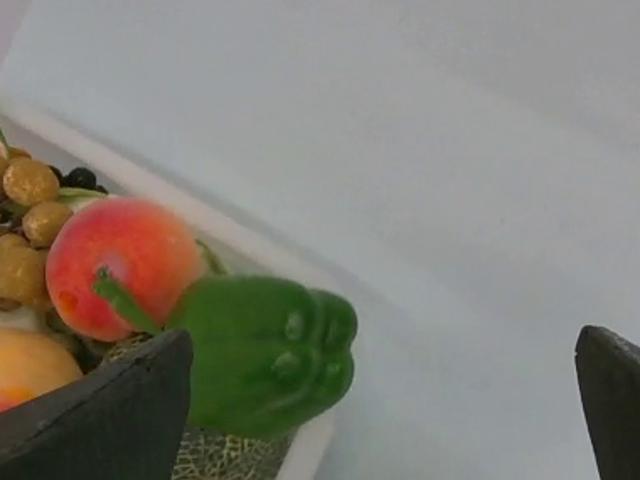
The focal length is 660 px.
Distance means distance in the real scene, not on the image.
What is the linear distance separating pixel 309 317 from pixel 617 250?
19.7cm

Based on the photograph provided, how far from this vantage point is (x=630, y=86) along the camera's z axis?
0.373m

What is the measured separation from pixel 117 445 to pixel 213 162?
0.391 metres

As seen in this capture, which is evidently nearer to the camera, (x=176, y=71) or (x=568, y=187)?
(x=568, y=187)

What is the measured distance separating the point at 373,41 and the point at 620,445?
37.6 cm

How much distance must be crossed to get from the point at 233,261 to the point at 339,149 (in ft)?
0.435

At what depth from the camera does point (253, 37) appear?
49.2 cm

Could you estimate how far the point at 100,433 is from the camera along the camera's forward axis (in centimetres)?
10.5

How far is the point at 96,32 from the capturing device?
558 millimetres

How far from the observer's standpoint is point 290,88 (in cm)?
47.2

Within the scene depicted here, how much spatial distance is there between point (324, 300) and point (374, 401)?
0.149 metres

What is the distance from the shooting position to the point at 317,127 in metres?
0.458

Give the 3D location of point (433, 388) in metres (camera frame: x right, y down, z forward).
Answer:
(0.070, 0.091, 0.395)

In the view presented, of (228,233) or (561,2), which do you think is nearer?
(228,233)

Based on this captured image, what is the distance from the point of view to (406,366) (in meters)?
0.405

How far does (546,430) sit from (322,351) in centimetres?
17.0

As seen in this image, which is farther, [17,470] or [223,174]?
[223,174]

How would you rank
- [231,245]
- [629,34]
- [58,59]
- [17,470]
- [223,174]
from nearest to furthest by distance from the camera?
1. [17,470]
2. [231,245]
3. [629,34]
4. [223,174]
5. [58,59]

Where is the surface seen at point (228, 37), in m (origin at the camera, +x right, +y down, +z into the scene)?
(-0.067, -0.149, 0.502)

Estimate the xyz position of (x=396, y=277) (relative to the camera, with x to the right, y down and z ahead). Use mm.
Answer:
(49, 24, 416)

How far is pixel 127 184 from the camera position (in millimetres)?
385

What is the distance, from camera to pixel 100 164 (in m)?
0.395

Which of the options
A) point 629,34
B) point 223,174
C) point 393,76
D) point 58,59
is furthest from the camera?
point 58,59
